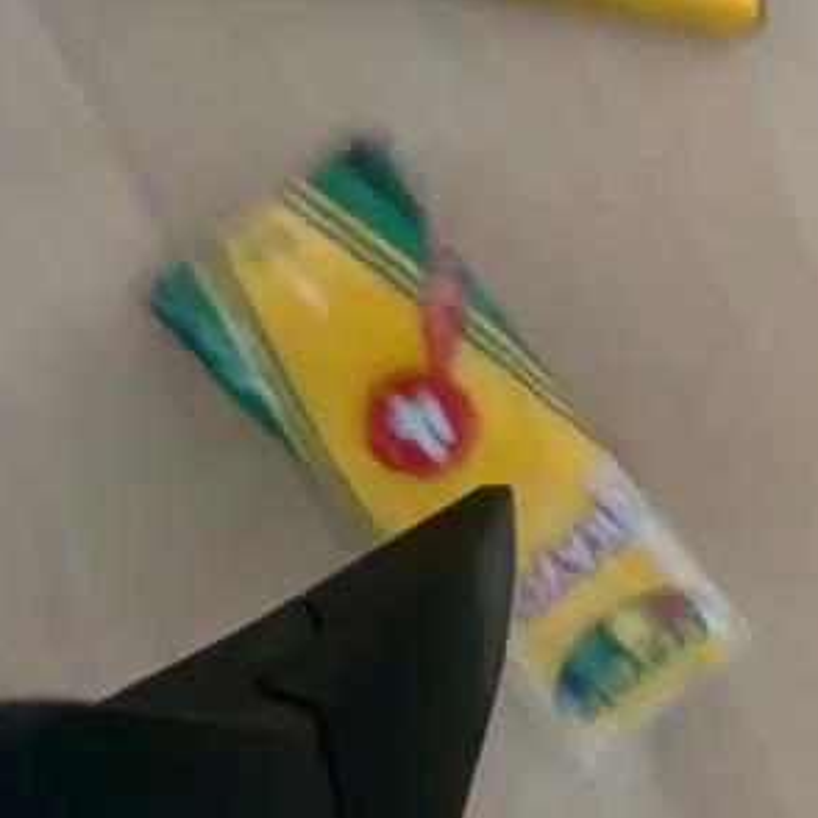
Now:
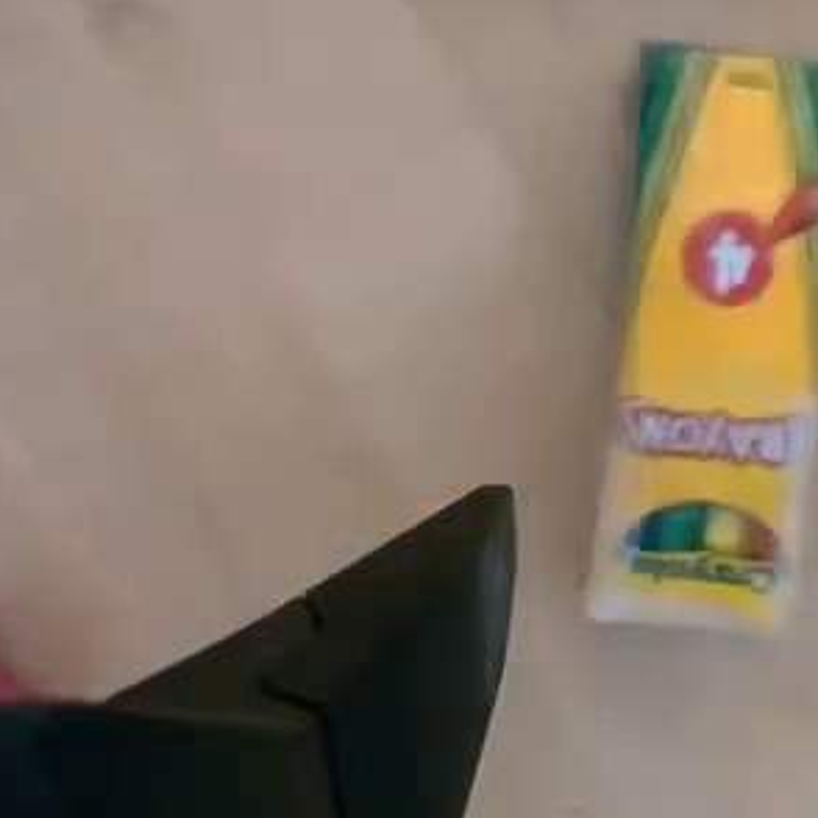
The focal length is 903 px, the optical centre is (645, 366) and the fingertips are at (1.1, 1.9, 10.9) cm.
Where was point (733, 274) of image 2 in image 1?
[436, 433]
